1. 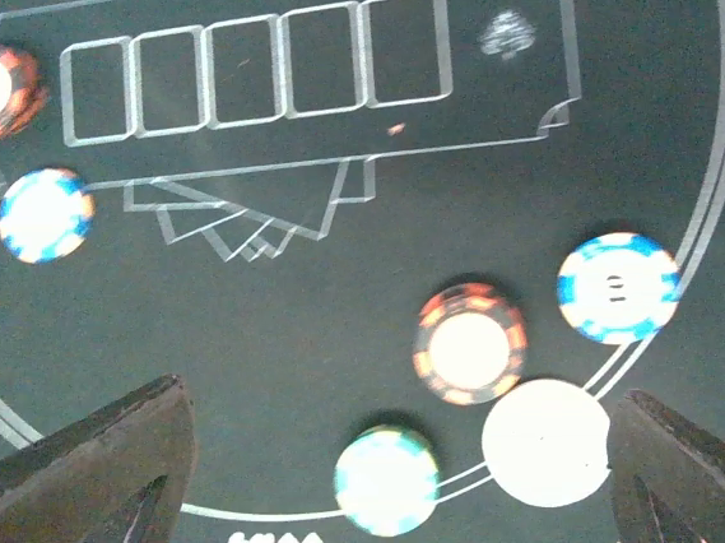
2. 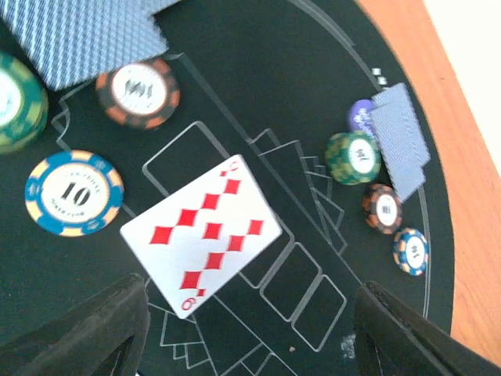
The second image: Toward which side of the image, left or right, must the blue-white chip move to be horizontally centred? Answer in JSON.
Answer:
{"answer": "right"}
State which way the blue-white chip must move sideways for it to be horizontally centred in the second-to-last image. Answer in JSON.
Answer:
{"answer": "left"}
